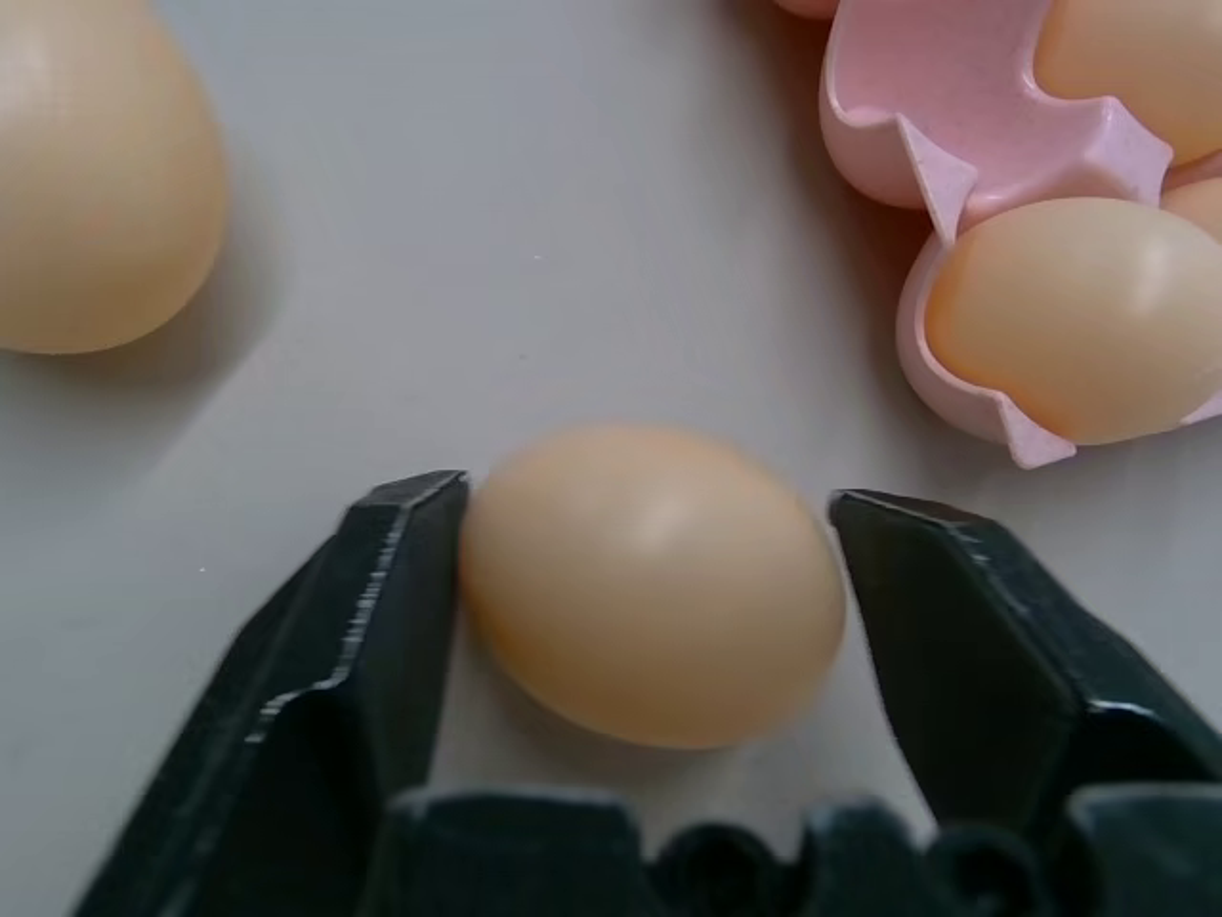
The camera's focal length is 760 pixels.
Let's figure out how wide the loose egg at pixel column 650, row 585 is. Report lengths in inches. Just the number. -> 1.8
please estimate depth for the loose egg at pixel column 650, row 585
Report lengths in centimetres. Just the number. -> 7.8
